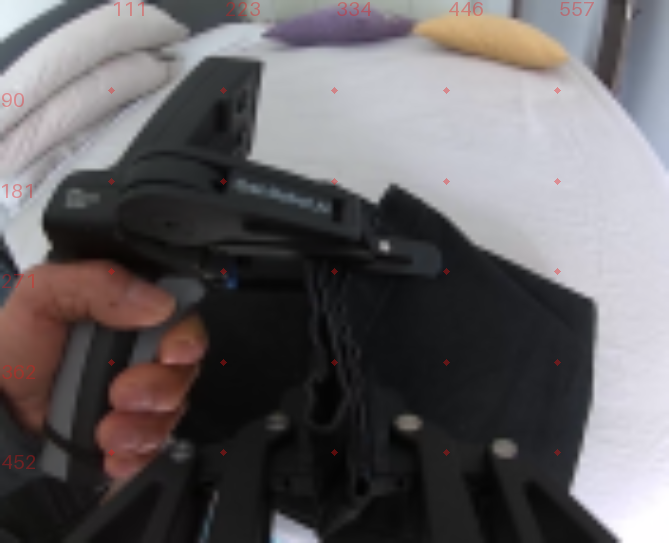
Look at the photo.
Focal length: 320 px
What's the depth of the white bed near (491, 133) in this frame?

358 millimetres.

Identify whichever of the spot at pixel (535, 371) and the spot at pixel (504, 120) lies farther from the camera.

The spot at pixel (504, 120), it's more distant.

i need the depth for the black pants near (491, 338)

I'd estimate 164 millimetres.

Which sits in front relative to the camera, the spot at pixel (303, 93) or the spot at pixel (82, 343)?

The spot at pixel (82, 343) is the nearer one.

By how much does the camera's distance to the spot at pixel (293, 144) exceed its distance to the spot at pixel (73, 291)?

About 312 millimetres further away.

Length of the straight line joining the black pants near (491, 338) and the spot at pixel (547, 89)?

Somewhere around 653 millimetres.

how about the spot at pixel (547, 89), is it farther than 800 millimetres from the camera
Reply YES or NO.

NO.

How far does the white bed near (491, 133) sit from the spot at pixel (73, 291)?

Around 455 millimetres, point to point.

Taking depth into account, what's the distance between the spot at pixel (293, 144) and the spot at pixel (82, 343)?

368 millimetres

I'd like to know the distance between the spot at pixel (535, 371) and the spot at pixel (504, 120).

Just about 394 millimetres.

